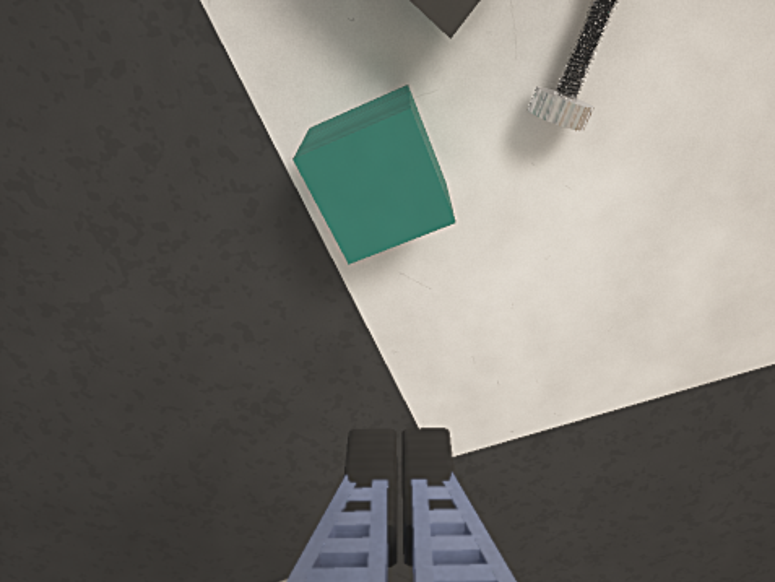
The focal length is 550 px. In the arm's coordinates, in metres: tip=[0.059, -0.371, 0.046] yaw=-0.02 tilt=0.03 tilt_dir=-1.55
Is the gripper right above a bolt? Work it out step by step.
Bolt: pixel (564, 99)
Where the gripper would land: (397, 235)
Offset right in the image ≈ 0.062 m
Offset up in the image ≈ 0.045 m
Image right, in the arm's axes = (cos(yaw), sin(yaw)) = (cos(-0.02), sin(-0.02)) = (1.000, -0.020)
Image up, in the arm's axes = (-sin(yaw), cos(yaw)) = (0.020, 1.000)
Move = offset right × image right + offset up × image up = 0.062 × (1.000, -0.020) + 0.045 × (0.020, 1.000) = (0.063, 0.044) m
New position = tip + move = (0.059, -0.371) + (0.063, 0.044) = (0.122, -0.327) m
Distance to move = √(0.063² + 0.044²) = 0.077 m
Lined up (within 0.02 m)? 0.077 ≥ 0.02, so no
